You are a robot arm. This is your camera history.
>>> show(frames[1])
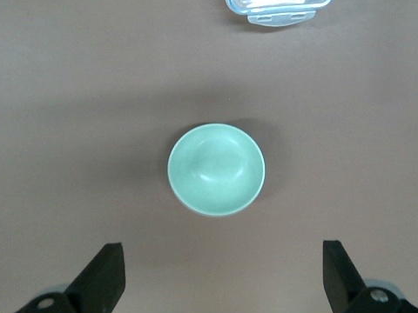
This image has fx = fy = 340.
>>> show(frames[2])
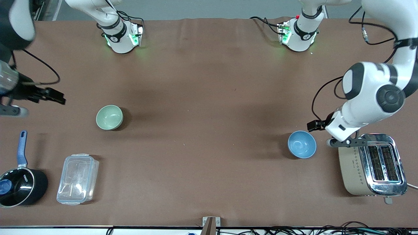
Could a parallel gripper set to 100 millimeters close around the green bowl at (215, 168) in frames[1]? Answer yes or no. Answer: No.
